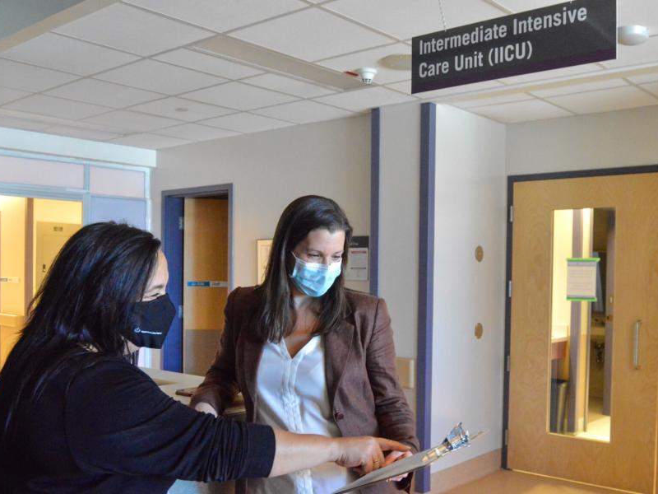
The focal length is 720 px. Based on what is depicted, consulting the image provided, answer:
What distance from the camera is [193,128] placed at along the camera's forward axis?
5.77 meters

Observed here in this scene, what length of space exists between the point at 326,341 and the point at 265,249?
4057mm

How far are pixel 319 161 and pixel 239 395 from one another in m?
3.40

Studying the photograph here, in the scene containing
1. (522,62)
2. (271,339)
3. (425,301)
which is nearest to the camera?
(271,339)

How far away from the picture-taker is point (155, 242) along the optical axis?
1259mm

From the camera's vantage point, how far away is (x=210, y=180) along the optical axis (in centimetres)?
635

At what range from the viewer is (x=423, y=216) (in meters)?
4.58

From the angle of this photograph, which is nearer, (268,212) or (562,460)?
(562,460)

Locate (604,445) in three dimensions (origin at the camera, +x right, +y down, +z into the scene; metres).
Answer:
(1.82, 1.31, 4.75)

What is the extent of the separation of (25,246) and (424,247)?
4.05 meters

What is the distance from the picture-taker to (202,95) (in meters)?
4.63

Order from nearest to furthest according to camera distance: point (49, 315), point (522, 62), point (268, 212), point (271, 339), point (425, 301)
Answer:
point (49, 315) → point (271, 339) → point (522, 62) → point (425, 301) → point (268, 212)

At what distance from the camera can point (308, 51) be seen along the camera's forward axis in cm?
362

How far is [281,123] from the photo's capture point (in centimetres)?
553

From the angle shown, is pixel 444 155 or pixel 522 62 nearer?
pixel 522 62

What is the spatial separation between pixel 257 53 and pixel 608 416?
324 centimetres

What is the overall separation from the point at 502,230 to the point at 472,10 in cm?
251

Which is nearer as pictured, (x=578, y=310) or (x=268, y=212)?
(x=578, y=310)

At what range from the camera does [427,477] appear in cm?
455

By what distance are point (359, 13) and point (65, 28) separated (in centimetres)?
138

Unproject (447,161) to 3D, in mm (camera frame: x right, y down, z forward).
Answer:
(777, -561, 4731)

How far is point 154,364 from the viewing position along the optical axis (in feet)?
22.4

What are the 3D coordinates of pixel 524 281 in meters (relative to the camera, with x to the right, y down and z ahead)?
(1.40, 0.24, 5.16)
